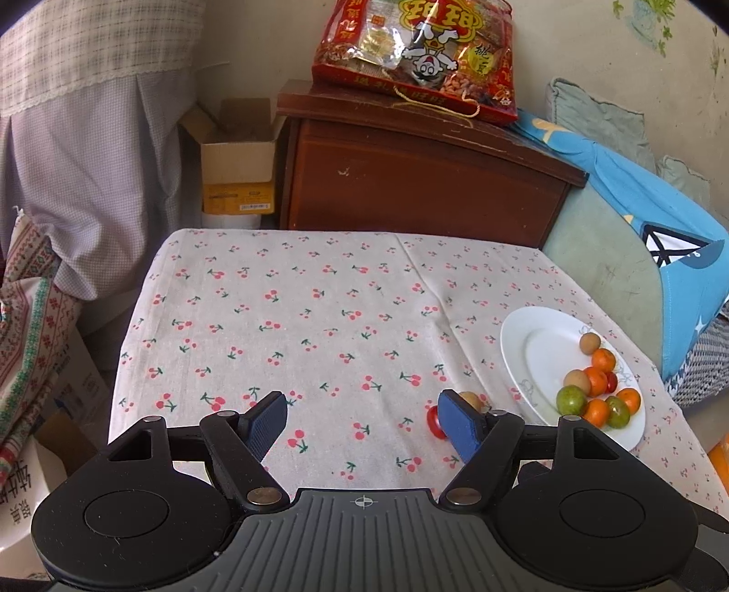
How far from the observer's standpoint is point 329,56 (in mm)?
457

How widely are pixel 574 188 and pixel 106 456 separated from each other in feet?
2.136

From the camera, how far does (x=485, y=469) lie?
0.226ft

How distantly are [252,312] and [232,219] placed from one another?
0.331 m

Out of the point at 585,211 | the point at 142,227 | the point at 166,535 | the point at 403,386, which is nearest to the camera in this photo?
the point at 166,535

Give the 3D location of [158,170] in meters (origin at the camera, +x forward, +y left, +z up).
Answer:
(0.398, 0.303, 0.211)

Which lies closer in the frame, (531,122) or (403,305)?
(403,305)

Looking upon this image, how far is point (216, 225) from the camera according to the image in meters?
0.543

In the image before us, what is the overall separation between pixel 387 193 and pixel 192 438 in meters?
0.411

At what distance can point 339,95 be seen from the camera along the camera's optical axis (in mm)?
363

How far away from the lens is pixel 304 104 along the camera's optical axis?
32.9cm

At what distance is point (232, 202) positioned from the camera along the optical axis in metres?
0.532

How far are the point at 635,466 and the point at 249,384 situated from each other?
0.770 ft

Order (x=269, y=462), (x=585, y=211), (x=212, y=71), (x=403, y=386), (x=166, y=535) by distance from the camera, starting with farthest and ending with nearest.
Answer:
(x=212, y=71)
(x=585, y=211)
(x=403, y=386)
(x=269, y=462)
(x=166, y=535)

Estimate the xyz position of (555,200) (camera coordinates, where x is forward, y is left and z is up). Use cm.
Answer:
(48.7, -32.1, 19.4)

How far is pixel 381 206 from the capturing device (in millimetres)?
445

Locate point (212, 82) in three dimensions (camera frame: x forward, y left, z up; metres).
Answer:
(0.579, 0.347, 0.526)

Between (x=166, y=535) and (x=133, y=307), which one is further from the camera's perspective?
(x=133, y=307)

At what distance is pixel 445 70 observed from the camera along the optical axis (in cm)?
48.1

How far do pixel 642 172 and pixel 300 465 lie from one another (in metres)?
0.564

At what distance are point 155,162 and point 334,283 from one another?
33.5cm

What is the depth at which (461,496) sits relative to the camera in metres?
0.060
